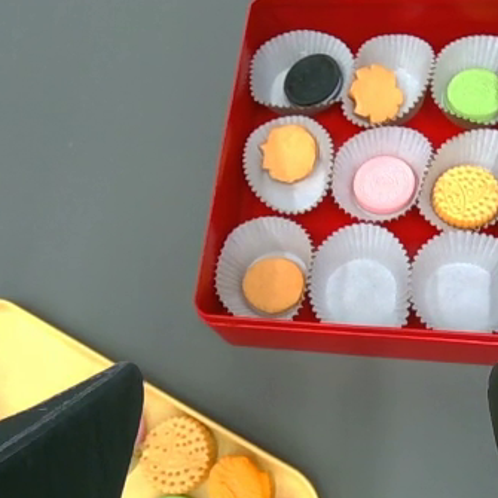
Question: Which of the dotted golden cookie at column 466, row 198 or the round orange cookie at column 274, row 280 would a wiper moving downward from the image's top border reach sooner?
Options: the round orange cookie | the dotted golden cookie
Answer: the dotted golden cookie

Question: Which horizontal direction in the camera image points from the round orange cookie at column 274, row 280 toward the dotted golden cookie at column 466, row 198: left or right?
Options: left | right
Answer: right

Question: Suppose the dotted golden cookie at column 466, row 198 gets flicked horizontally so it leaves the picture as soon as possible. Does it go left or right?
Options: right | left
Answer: right

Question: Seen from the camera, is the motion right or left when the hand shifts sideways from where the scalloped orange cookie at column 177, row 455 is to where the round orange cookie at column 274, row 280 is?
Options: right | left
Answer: right

